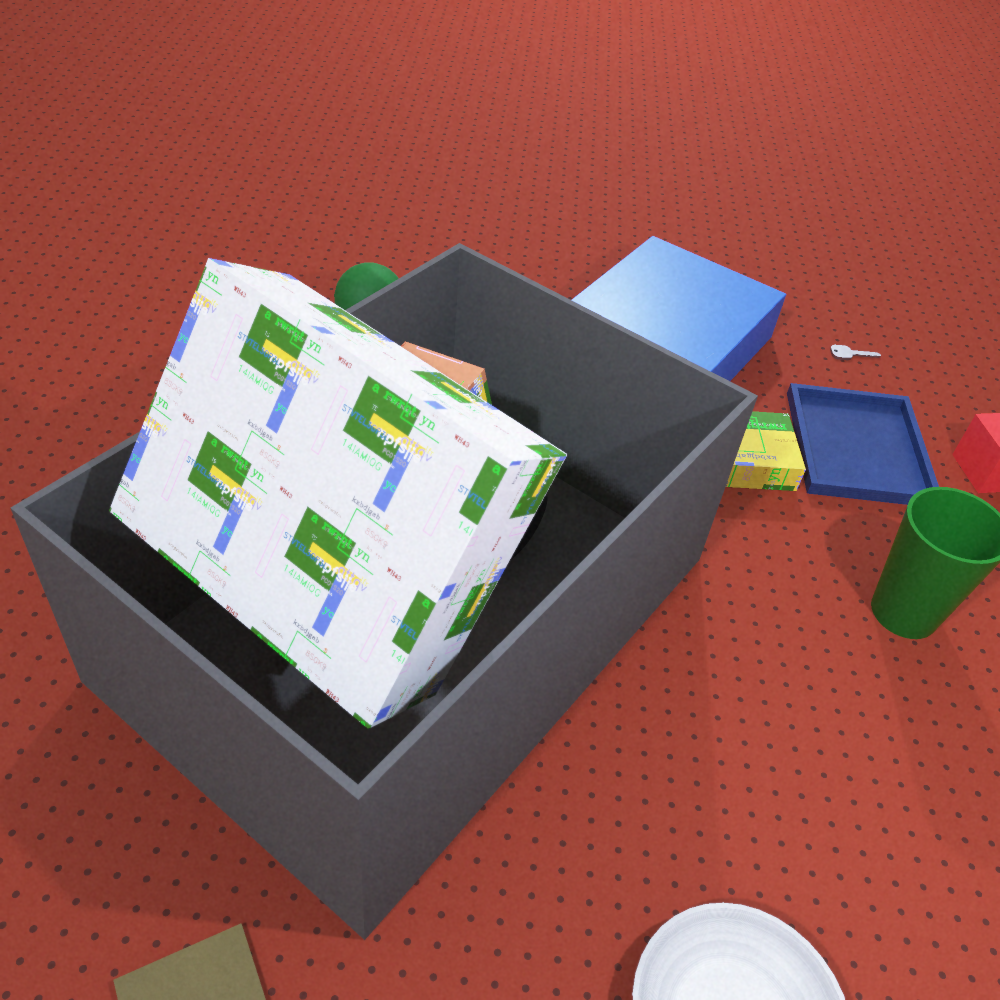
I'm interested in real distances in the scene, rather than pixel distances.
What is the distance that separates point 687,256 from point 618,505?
329 mm

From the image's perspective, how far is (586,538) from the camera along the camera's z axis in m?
0.775

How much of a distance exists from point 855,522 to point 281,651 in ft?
1.714

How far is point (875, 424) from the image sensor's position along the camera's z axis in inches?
35.57

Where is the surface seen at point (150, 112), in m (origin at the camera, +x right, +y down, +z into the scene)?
(-0.434, -0.481, 1.211)

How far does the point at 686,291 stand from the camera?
939 mm

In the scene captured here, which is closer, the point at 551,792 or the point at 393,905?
the point at 393,905

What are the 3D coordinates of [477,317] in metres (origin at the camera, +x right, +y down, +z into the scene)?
(-0.018, -0.145, 0.775)

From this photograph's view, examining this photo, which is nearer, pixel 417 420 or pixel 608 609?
pixel 417 420

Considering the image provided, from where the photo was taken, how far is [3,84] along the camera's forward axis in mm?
1230

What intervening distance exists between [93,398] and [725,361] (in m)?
0.558

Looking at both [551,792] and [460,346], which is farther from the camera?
[460,346]

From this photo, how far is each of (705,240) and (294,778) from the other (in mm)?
839

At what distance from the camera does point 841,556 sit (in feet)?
2.588

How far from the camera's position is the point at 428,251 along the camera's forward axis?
41.23 inches

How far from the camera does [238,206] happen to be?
3.536ft

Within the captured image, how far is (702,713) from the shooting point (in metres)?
0.675
